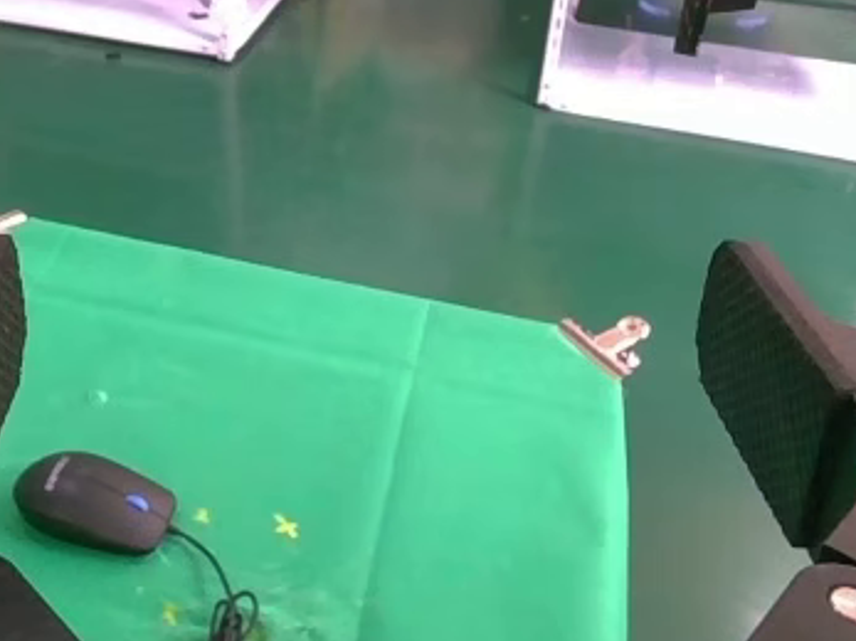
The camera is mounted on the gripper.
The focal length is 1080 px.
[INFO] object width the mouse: 2.1 inches
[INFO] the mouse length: 3.9 inches
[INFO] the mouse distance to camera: 26.4 inches
